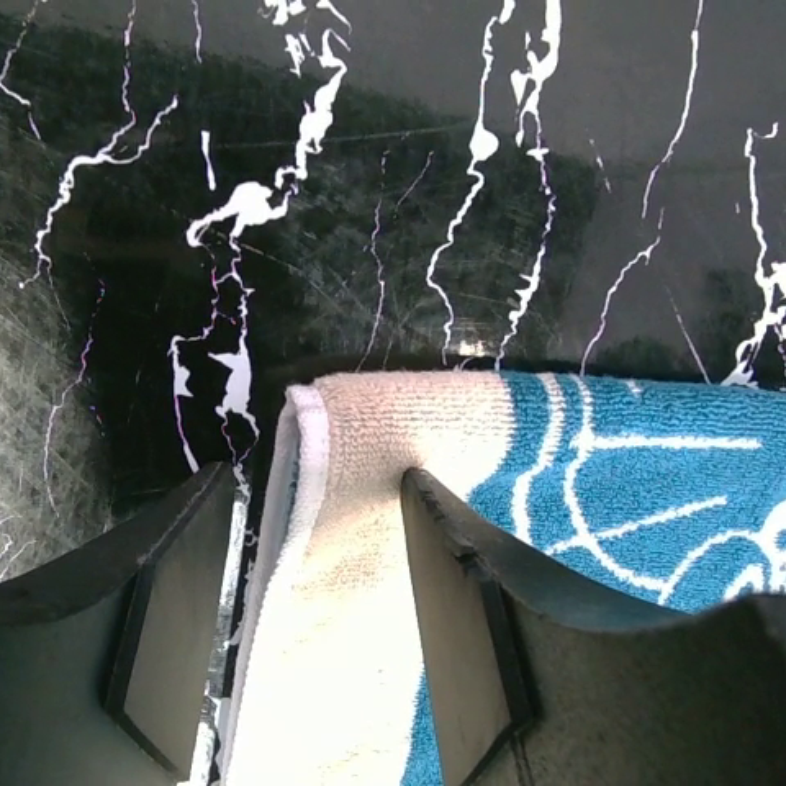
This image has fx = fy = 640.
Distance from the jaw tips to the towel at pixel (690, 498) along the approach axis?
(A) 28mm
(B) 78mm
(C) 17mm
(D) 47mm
C
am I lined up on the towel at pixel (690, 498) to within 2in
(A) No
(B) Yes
A
